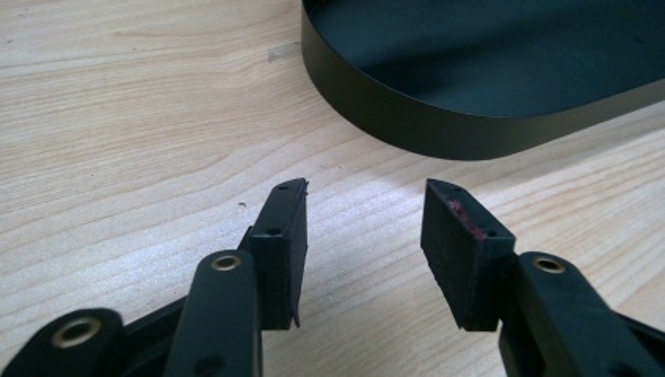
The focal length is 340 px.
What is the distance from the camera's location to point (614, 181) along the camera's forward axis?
0.517 ft

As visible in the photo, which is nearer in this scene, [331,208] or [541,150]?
[331,208]

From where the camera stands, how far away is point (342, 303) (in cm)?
11.9

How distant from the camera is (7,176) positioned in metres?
0.132

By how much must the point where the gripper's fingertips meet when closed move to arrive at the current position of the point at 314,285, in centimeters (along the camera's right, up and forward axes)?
(-1.6, -2.7, 0.8)

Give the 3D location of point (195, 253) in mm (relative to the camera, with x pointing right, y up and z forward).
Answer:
(-50, -23, 123)

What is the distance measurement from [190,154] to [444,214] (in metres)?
0.108

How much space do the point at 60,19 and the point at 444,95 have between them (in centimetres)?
20.5

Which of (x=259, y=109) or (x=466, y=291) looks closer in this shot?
(x=466, y=291)

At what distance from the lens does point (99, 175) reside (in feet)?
0.445

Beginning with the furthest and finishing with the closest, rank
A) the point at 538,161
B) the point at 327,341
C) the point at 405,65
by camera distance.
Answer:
the point at 405,65 → the point at 538,161 → the point at 327,341

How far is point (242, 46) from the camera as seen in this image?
18.0 cm

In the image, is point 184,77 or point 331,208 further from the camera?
point 184,77

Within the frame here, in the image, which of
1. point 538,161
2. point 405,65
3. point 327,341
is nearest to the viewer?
point 327,341

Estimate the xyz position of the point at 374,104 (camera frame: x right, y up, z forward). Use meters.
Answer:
(0.017, 0.035, 0.143)

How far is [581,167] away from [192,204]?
17.5cm

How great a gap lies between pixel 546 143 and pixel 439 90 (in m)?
0.058

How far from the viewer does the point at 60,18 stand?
17.9 cm

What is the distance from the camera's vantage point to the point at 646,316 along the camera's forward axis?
0.127m

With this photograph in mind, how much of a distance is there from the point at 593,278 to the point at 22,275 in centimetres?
20.8

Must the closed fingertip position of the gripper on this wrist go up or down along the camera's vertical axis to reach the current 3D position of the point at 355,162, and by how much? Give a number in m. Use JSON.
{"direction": "up", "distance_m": 0.019}

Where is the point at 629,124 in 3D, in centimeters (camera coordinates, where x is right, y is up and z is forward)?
(15.6, 3.4, 17.7)

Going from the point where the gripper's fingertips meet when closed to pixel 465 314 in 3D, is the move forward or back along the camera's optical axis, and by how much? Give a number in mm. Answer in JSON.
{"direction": "back", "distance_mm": 38}

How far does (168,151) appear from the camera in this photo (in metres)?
0.144

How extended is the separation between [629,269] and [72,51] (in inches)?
10.65

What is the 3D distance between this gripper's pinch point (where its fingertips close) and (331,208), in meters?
0.026

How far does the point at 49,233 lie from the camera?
0.401 feet
